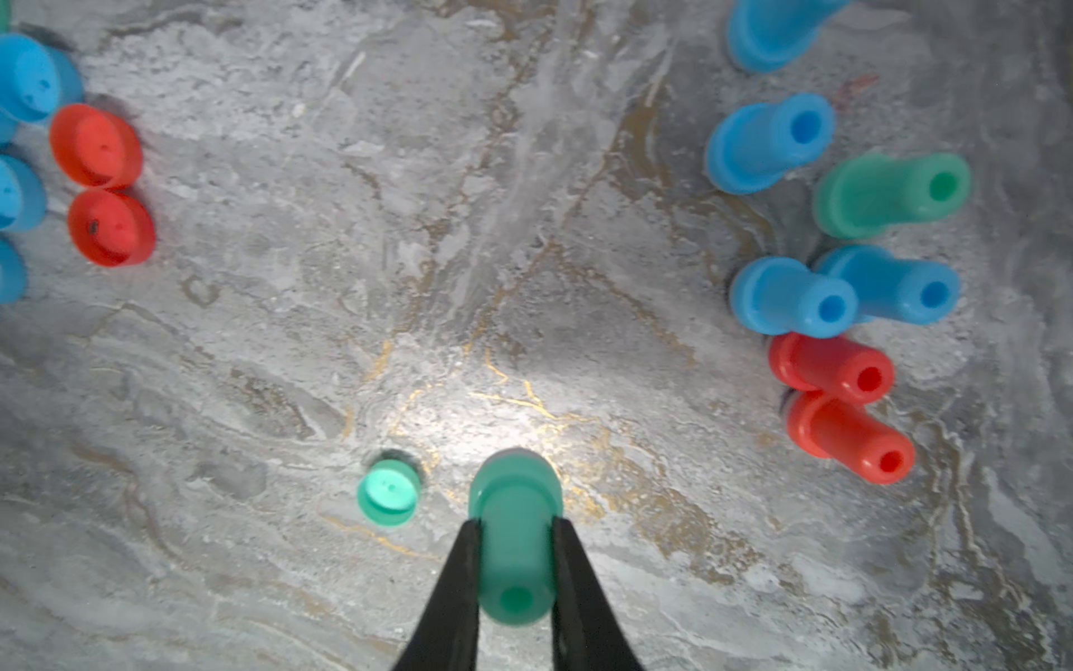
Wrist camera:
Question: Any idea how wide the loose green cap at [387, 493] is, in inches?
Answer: The loose green cap at [387, 493] measures 1.0in across.

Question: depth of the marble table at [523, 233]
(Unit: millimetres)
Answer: From where the picture was taken, the marble table at [523, 233] is about 145mm away.

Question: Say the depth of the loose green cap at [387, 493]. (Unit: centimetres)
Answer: The z-distance from the camera to the loose green cap at [387, 493] is 16.4cm.

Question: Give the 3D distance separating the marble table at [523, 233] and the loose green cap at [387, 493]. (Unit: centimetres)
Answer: The real-world distance between the marble table at [523, 233] and the loose green cap at [387, 493] is approximately 11.9cm.

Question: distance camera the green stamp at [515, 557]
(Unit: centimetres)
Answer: The camera is separated from the green stamp at [515, 557] by 7.9cm.

